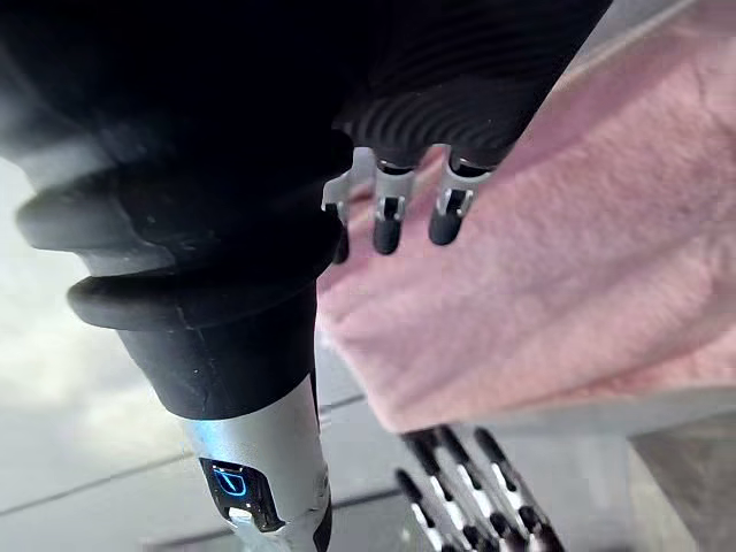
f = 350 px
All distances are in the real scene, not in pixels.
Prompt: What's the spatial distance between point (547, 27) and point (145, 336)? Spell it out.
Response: Ninety-one millimetres

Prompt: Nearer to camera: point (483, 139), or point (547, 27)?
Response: Point (547, 27)

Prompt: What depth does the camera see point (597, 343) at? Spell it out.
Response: Three hundred thirty-one millimetres

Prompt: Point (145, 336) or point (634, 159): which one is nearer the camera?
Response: Point (145, 336)

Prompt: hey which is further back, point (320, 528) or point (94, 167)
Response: Point (320, 528)

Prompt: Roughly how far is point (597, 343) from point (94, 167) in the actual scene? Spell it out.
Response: Three hundred ninety-three millimetres

